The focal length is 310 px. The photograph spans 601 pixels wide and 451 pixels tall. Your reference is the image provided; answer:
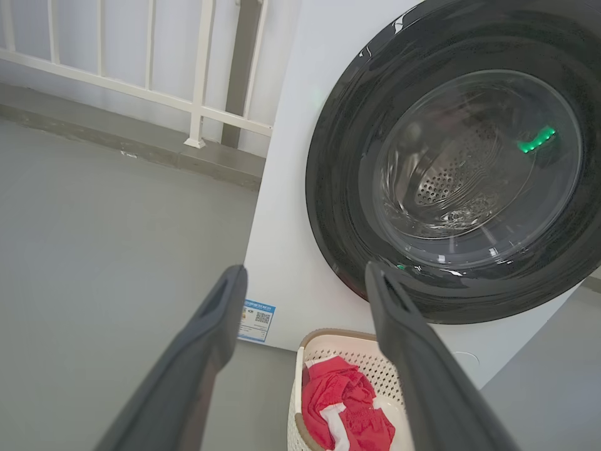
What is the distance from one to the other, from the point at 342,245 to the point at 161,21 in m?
1.046

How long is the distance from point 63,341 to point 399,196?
0.638 metres

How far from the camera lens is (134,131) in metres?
1.206

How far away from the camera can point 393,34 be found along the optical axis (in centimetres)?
32.1

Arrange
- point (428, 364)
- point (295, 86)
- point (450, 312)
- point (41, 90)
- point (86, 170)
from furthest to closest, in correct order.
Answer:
point (41, 90)
point (86, 170)
point (450, 312)
point (295, 86)
point (428, 364)

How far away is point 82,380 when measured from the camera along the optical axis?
0.527 metres

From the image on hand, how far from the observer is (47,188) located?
92.0cm

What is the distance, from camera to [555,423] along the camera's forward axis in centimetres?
68.7

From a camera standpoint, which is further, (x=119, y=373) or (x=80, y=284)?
(x=80, y=284)

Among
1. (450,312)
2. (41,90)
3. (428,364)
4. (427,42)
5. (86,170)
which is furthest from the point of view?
(41,90)

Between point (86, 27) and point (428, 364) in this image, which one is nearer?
point (428, 364)

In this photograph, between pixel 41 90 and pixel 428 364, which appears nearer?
pixel 428 364

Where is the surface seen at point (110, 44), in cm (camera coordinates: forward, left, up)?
(108.8, 66.7, 63.6)

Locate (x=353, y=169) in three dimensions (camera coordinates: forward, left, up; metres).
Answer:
(0.419, -0.070, 0.075)

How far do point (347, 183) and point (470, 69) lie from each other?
20.0 cm

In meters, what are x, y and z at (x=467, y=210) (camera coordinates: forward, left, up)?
(0.499, -0.271, 0.025)

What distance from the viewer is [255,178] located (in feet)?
3.479

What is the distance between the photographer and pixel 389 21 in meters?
0.341

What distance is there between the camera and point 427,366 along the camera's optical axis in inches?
2.92

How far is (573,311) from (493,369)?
749 mm

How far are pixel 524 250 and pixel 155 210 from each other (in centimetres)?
93.3

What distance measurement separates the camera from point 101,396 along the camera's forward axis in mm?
514

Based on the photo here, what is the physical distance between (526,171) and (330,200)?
30.0 centimetres
